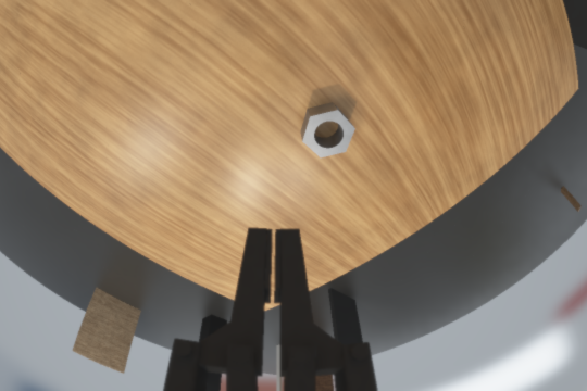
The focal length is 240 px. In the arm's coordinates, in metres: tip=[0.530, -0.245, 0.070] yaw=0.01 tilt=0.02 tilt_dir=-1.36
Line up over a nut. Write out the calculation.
Nut: at (327, 142)
Going straight down, the gripper lands at: (275, 115)
Error right in the picture: about 0.045 m
Error up in the picture: about -0.019 m
Picture right, in the arm's axes = (cos(yaw), sin(yaw)) = (cos(0.01), sin(0.01)) = (1.000, 0.010)
Picture up, in the arm's axes = (-sin(yaw), cos(yaw)) = (-0.010, 1.000)
Move = error right * picture right + error up * picture up = 0.045 * (1.000, 0.010) + (-0.019) * (-0.010, 1.000) = (0.045, -0.019) m
Goal = tip + move = (0.530, -0.245) + (0.045, -0.019) = (0.575, -0.264) m
Distance to move = sqrt(0.045^2 + (-0.019)^2) = 0.049 m
Lined up before moving (within 0.02 m)? 0.049 >= 0.02, so no
